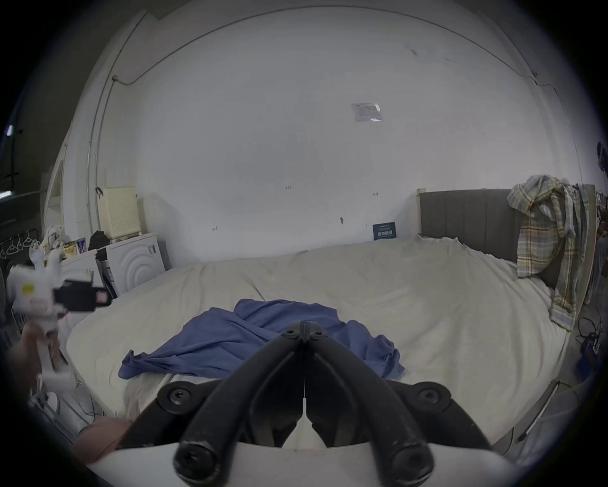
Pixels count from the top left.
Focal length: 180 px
In three-dimensional space, how far apart are the spot at (x=250, y=304) and the spot at (x=239, y=120) (centimeters)?
approximately 134.5 centimeters
does the spot at (x=250, y=304) exceed 100 centimeters in distance from the camera
Return a boolean.
false
What's the range from the camera to the spot at (x=239, y=120) (centimeters)?
approximately 114.1 centimeters
Camera-to-spot at (x=296, y=134) range (centimeters)?
approximately 114.5 centimeters
